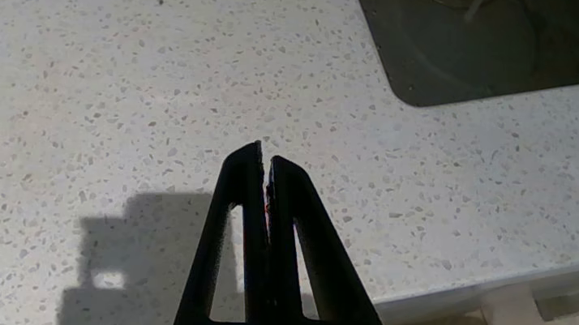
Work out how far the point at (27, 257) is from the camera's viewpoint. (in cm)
~22.5 centimetres
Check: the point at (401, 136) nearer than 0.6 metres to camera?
Yes
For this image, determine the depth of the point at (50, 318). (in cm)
~21.7 centimetres
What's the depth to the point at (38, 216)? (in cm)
~23.4 centimetres
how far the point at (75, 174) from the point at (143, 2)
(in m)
~0.113 metres
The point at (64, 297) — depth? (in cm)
~22.2 centimetres
